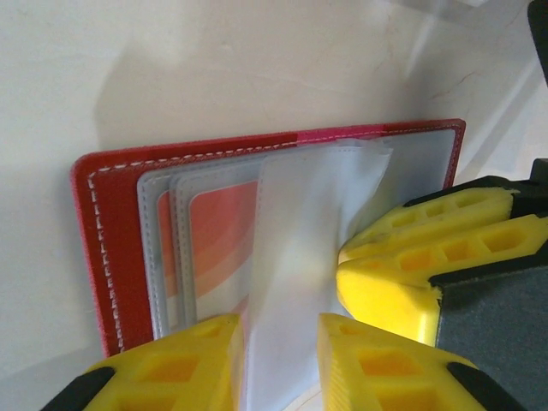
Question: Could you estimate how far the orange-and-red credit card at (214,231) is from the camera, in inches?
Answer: Its depth is about 3.4 in.

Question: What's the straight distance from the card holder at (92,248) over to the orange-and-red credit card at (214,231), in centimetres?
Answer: I get 2.8 cm.

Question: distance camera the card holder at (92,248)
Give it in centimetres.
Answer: 7.0 cm, roughly.

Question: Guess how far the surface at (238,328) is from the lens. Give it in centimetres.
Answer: 8.5 cm, roughly.

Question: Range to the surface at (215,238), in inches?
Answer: Depth: 3.4 in.

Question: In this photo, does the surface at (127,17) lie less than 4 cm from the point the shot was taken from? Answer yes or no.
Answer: no

